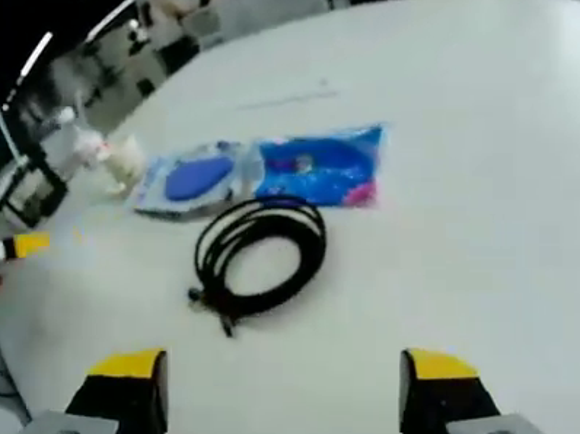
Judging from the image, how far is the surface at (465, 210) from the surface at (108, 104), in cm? 496.3
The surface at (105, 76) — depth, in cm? 367.8
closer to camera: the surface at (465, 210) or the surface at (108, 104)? surface at (465, 210)
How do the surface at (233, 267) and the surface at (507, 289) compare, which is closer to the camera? surface at (507, 289)
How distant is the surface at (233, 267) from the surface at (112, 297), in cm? 16.3
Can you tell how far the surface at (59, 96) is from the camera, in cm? 339.0
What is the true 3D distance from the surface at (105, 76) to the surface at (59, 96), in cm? 79.8
